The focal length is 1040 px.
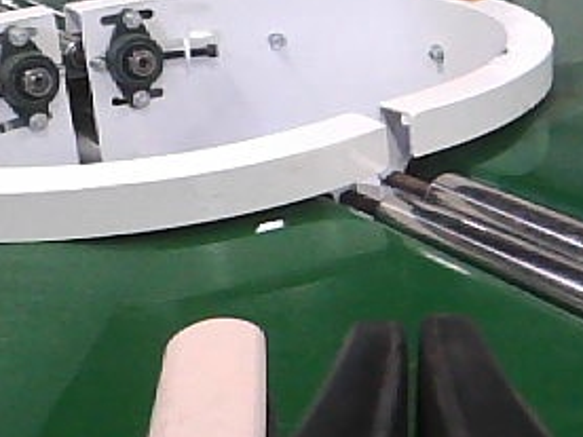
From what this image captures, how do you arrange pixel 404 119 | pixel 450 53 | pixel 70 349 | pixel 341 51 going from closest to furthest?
pixel 70 349
pixel 404 119
pixel 450 53
pixel 341 51

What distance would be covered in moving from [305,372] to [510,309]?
11.1 cm

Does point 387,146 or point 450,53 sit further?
point 450,53

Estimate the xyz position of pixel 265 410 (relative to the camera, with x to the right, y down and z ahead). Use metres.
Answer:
(-0.008, 0.065, 0.366)

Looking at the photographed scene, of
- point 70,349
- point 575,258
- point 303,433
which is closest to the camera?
point 303,433

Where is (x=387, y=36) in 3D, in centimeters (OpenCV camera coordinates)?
(10.2, -19.5, 109.8)

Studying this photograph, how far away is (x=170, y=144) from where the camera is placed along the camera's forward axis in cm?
118.3

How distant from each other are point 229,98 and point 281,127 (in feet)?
0.22

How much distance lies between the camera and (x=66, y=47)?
1.10 metres

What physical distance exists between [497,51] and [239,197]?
1.208ft

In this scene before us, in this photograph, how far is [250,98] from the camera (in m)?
1.17

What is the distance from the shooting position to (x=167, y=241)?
626mm

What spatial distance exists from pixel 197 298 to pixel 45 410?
10.9 centimetres

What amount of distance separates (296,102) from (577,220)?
0.59 metres

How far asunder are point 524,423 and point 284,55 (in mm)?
1087

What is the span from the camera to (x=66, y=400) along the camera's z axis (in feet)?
1.59

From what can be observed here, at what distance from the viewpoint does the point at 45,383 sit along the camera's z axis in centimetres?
49.8

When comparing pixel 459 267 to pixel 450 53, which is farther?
pixel 450 53

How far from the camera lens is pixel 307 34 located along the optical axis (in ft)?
3.75

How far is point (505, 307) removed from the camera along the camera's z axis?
1.706ft

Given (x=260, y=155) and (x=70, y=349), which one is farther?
(x=260, y=155)

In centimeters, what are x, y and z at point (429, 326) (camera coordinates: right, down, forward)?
(1.6, 1.2, 11.7)

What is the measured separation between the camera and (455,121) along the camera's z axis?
712 mm
